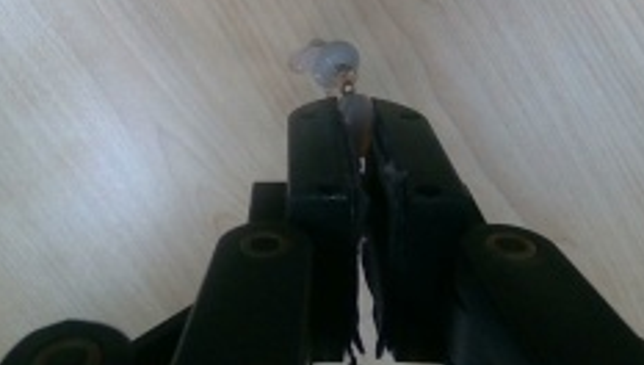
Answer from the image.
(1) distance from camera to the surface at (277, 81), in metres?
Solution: 0.261 metres
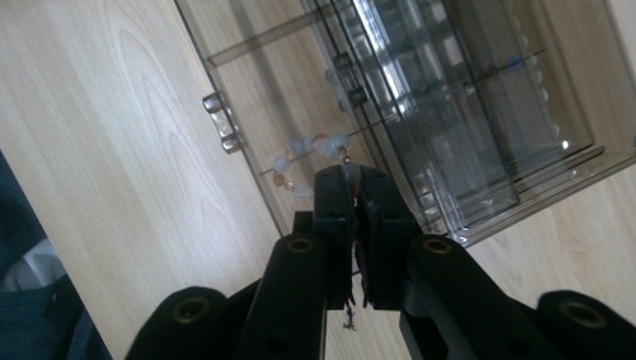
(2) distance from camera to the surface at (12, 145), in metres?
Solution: 0.255 metres
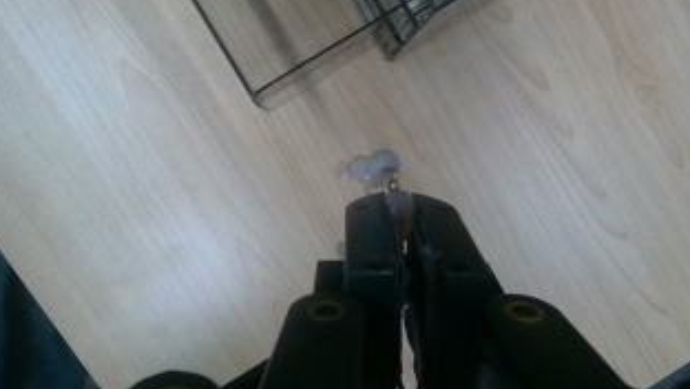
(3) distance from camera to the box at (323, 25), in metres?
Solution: 0.299 metres
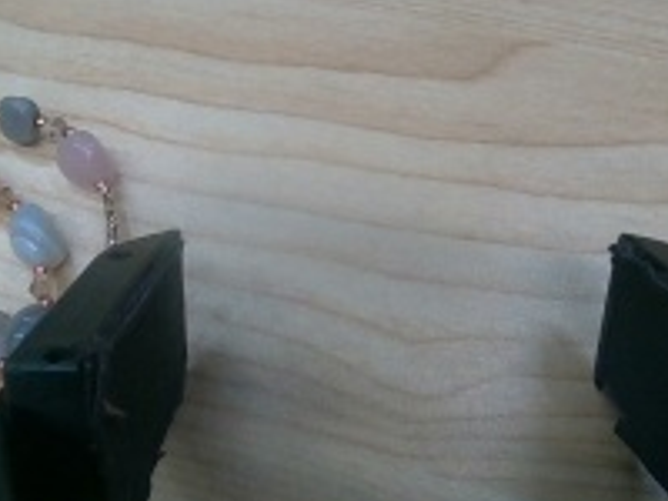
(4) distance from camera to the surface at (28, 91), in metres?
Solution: 0.134 metres
